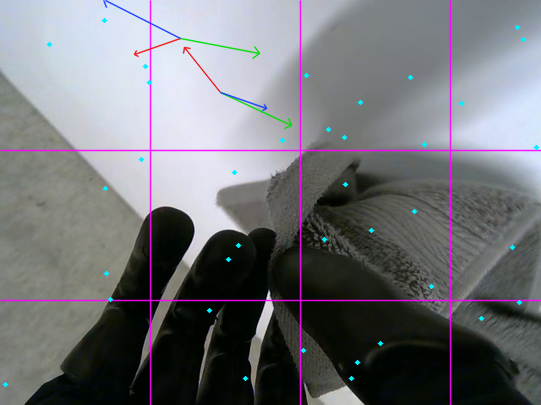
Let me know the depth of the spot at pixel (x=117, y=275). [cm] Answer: 60.5
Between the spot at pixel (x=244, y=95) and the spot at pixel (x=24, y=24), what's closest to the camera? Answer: spot at pixel (x=244, y=95)
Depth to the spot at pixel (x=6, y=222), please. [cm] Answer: 53.2
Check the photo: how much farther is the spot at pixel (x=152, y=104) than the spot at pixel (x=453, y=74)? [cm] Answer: 17.6
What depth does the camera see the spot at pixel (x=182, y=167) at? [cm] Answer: 40.6
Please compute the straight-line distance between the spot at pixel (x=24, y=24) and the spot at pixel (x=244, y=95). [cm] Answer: 33.8
